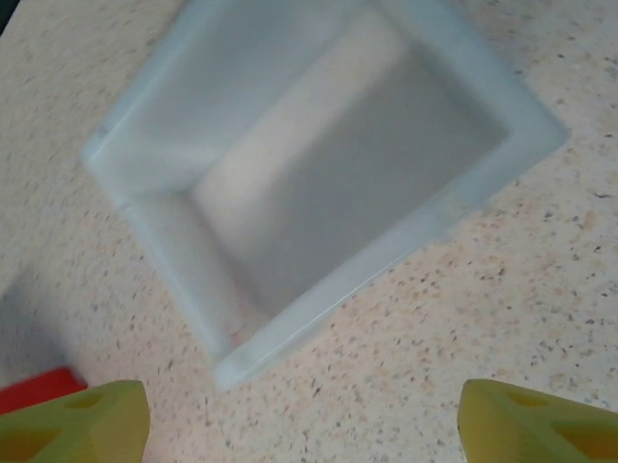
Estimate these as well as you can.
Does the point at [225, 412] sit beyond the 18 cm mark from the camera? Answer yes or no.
Yes
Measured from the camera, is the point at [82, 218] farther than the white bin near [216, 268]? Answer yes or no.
Yes
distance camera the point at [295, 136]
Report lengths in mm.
I'd estimate 229 mm.
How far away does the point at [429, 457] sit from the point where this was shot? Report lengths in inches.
8.3 in, roughly.
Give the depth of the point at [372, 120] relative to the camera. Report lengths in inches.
Approximately 8.4 in.
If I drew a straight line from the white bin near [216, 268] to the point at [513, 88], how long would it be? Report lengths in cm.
That's roughly 17.6 cm.
